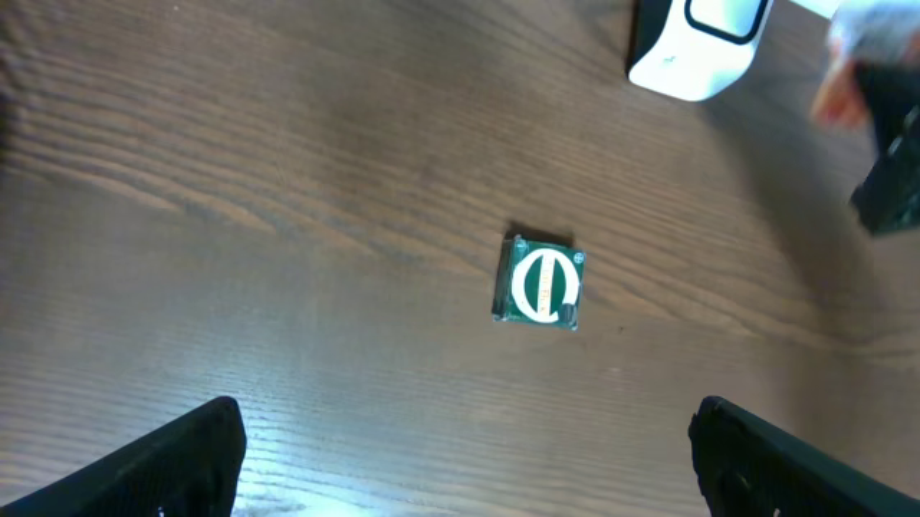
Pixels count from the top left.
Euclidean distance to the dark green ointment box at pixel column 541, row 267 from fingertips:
10.7 inches.
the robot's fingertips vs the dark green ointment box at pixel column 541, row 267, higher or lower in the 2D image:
Lower.
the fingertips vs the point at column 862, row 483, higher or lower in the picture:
Higher.
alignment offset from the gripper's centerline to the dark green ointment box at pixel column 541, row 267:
2.3 inches to the right; 3.6 inches down.
